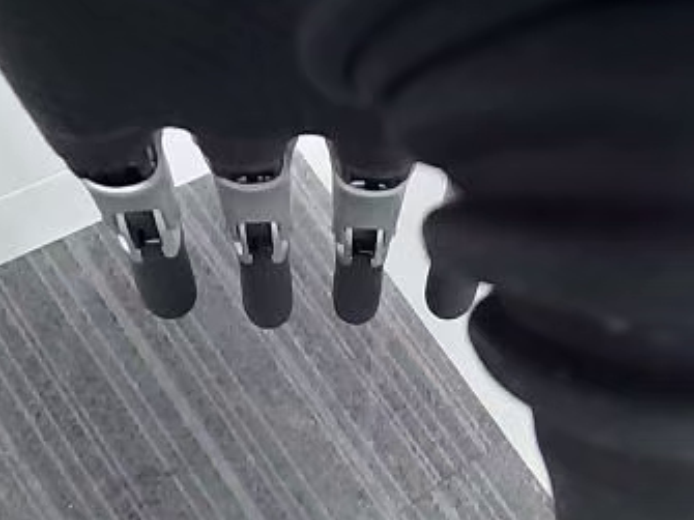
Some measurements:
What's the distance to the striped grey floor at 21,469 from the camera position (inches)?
22.3 in
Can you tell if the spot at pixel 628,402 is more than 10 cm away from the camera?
no
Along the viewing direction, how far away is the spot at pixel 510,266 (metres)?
0.061 m
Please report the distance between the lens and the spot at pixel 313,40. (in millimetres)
69 mm
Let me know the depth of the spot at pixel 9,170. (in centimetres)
60.5 cm
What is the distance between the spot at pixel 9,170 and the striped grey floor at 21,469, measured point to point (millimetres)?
269 mm
